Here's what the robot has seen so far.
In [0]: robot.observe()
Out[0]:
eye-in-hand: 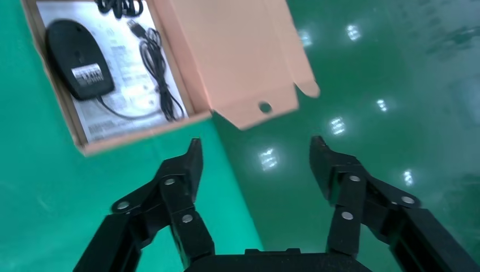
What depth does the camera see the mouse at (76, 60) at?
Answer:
329 mm
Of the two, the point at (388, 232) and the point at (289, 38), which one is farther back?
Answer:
The point at (289, 38)
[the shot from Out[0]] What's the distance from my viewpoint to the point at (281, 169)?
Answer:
502 mm
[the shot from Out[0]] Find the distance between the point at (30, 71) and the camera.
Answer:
317 mm
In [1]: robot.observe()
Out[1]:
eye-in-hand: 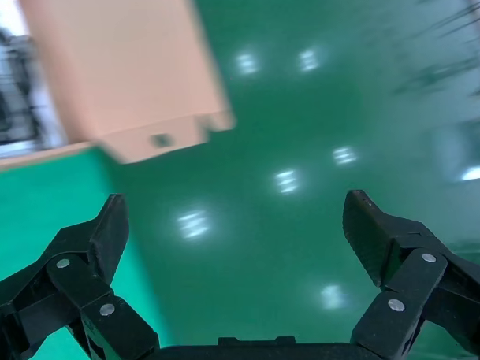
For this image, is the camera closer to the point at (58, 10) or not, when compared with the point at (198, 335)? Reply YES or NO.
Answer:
YES
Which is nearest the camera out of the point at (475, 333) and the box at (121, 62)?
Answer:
The point at (475, 333)
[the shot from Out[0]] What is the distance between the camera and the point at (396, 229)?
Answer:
99 mm
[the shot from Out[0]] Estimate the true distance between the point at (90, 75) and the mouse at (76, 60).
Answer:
23 mm
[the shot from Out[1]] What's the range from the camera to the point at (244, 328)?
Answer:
599 mm
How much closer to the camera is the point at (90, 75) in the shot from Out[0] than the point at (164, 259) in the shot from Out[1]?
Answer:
179 mm
